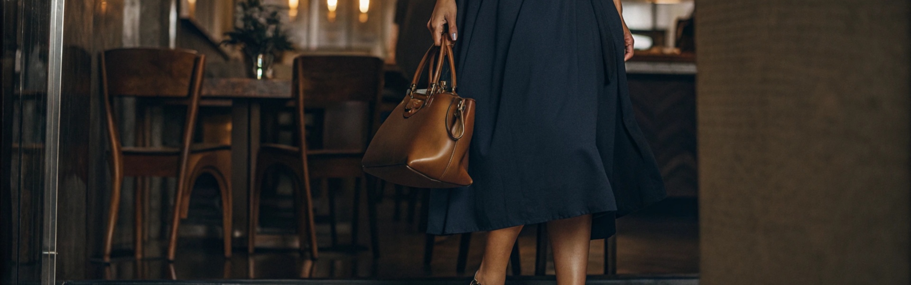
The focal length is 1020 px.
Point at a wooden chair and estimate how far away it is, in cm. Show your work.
Position in the image: (161, 162)
Opposite edges: (143, 48), (172, 259)
Apparent size = sqrt((172 - 143)^2 + (259 - 48)^2) = 213 px
Physical size: about 84.9 cm
Distance from the camera = focal length * physical size / apparent size = 1020 * 84.9 / 213 = 406.6 cm
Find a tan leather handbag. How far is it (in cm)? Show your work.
Position in the image: (425, 133)
Opposite edges: (405, 185), (451, 44)
Apparent size = sqrt((451 - 405)^2 + (185 - 44)^2) = 148 px
Physical size: about 39.1 cm
Distance from the camera = focal length * physical size / apparent size = 1020 * 39.1 / 148 = 269.5 cm
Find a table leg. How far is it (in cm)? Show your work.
Position in the image: (239, 163)
Opposite edges: (239, 243), (241, 99)
Apparent size = sqrt((241 - 239)^2 + (243 - 99)^2) = 144 px
Physical size: about 64.7 cm
Distance from the camera = focal length * physical size / apparent size = 1020 * 64.7 / 144 = 458.3 cm
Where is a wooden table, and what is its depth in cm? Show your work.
Position in the image: (244, 131)
Opposite edges: (239, 243), (246, 79)
Apparent size = sqrt((246 - 239)^2 + (243 - 79)^2) = 164 px
Physical size: about 72.4 cm
Distance from the camera = focal length * physical size / apparent size = 1020 * 72.4 / 164 = 450.3 cm
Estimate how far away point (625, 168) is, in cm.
292.7
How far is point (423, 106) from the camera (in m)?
2.744
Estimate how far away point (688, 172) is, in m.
5.165
